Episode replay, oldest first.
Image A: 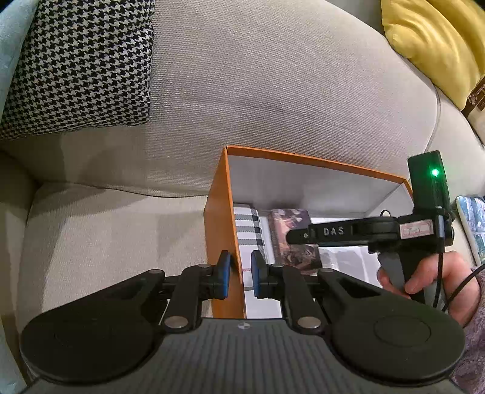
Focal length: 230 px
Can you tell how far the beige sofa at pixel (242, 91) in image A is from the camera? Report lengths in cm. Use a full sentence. Relative to the camera, the beige sofa at pixel (242, 91) in image A sits at a depth of 21.9 cm.
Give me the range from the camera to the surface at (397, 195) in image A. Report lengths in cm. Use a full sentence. The distance between the lens and the surface at (397, 195) in image A is 28.9 cm.
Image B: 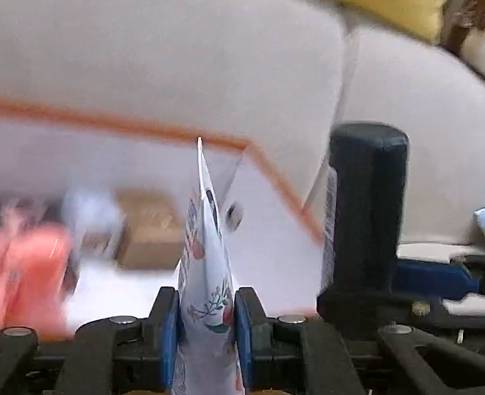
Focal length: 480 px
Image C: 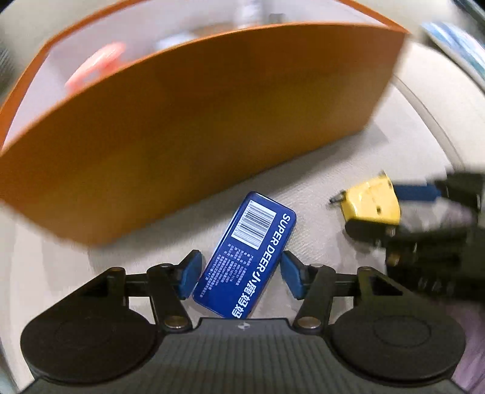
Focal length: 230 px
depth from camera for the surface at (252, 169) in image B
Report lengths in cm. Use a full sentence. The surface at (252, 169) in image B appears at a camera distance of 44.5 cm.
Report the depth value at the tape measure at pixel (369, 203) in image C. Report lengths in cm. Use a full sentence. The camera is separated from the tape measure at pixel (369, 203) in image C by 15.7 cm.
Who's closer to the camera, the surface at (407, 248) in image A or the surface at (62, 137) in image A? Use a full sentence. Checking the surface at (407, 248) in image A against the surface at (62, 137) in image A, the one with less depth is the surface at (407, 248) in image A.
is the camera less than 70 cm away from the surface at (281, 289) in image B Yes.
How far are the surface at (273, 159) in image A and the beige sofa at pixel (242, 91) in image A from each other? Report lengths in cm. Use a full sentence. The distance separating the surface at (273, 159) in image A and the beige sofa at pixel (242, 91) in image A is roughly 8.1 cm.
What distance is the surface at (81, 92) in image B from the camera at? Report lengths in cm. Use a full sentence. Looking through the camera, the surface at (81, 92) in image B is about 40.3 cm away.
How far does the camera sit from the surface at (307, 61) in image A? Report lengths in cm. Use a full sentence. The range from the camera to the surface at (307, 61) in image A is 21.2 cm.
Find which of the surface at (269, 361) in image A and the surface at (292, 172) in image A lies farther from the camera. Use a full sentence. Looking at the surface at (269, 361) in image A and the surface at (292, 172) in image A, the one further back is the surface at (292, 172) in image A.
